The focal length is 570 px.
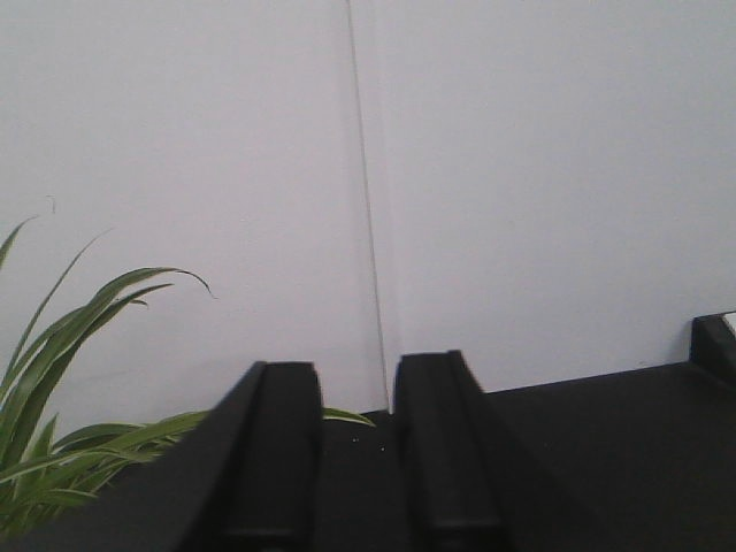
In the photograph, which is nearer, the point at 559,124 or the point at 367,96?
the point at 367,96

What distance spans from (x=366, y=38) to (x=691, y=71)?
0.42m

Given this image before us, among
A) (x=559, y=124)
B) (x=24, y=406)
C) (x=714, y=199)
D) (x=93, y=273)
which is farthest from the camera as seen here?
(x=714, y=199)

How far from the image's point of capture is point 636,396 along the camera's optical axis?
0.76m

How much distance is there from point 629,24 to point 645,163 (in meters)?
0.18

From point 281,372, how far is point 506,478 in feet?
0.16

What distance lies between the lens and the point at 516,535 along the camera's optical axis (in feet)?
0.22

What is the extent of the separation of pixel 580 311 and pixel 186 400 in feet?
1.77

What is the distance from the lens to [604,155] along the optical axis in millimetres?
739

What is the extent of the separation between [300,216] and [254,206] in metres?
0.06

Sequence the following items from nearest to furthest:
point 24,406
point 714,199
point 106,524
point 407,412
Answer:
1. point 106,524
2. point 407,412
3. point 24,406
4. point 714,199

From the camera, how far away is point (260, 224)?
686 mm

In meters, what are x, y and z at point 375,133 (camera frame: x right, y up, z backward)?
(0.021, 0.143, -0.682)

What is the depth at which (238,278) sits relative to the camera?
0.70 m

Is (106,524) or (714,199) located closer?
(106,524)

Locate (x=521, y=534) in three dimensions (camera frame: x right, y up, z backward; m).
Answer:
(0.019, -0.033, -0.067)

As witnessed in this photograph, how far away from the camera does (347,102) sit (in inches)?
26.30

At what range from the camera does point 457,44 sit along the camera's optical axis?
675 mm

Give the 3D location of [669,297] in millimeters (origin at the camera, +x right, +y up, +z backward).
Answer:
(439, -63, -808)

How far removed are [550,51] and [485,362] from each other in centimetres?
41.3

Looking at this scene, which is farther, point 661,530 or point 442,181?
point 442,181

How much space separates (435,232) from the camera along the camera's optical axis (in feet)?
2.39

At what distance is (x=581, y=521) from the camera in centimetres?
7.0
